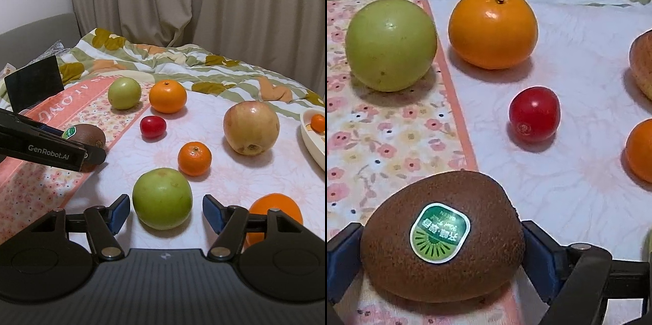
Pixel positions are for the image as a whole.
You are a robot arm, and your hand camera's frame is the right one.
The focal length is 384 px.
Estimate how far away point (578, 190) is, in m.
0.20
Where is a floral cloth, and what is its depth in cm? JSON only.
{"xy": [350, 135], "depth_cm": 20.4}
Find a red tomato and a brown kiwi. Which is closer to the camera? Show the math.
Red tomato: at (534, 114), depth ≈ 20.0 cm
Brown kiwi: at (442, 243), depth ≈ 12.5 cm
Depths: 12.5 < 20.0
Closer to the camera: brown kiwi
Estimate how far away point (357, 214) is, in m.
0.17
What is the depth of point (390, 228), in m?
0.13
